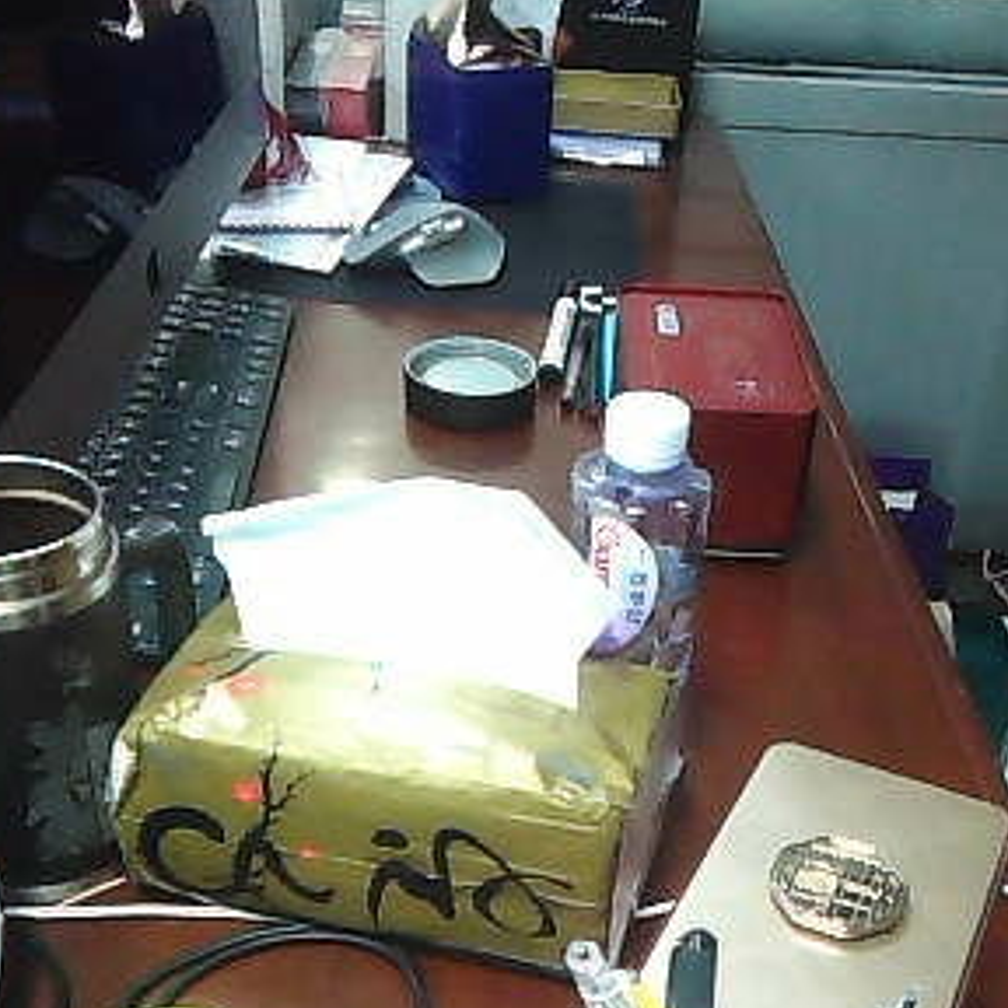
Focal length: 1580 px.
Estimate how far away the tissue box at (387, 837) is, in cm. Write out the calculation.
Physical size ≈ 9.7 cm
Opposite edges: (375, 932), (408, 679)
Size in the image = √((408 − 375)² + (932 − 679)²) = 255 px
Distance from the camera = focal length × physical size / size in the image = 1580 × 9.7 / 255 = 60.1 cm
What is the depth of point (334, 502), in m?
0.623
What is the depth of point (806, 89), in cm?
152.4
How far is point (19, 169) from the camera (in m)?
0.673
